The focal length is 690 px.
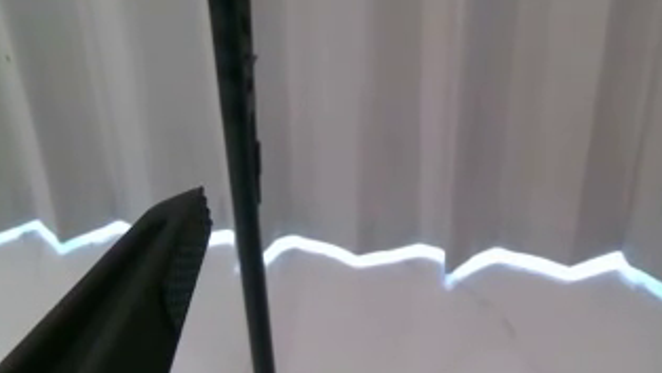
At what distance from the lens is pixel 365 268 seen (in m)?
1.34

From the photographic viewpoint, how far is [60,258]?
1.40 metres

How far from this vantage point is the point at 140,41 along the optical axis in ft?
4.14

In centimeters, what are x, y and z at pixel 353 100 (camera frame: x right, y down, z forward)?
(4.4, -15.2, 123.1)

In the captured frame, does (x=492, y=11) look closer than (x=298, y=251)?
Yes

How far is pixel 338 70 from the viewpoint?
121.6cm

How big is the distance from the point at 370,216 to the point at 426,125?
0.21 meters

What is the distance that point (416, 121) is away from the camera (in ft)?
4.08

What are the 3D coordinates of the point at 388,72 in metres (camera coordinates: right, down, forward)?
(0.106, -0.197, 1.203)

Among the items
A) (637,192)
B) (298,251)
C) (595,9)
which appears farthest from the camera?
(298,251)

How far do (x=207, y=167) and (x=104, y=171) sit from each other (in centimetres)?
23.3

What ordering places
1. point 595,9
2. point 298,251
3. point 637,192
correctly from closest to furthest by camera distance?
point 595,9 < point 637,192 < point 298,251

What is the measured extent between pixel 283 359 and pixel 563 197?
1.937 feet

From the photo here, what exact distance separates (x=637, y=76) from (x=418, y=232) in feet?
1.64

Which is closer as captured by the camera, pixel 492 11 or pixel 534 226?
pixel 492 11

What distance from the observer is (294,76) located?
125.3 centimetres

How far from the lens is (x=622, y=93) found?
115.4 cm

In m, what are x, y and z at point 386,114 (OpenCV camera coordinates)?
(0.105, -0.127, 1.240)

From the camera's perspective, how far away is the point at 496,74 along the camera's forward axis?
1180 mm

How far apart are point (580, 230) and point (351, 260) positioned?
0.45 meters

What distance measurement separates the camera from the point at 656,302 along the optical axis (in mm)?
1221

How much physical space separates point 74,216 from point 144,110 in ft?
0.96

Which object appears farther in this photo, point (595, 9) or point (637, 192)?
point (637, 192)
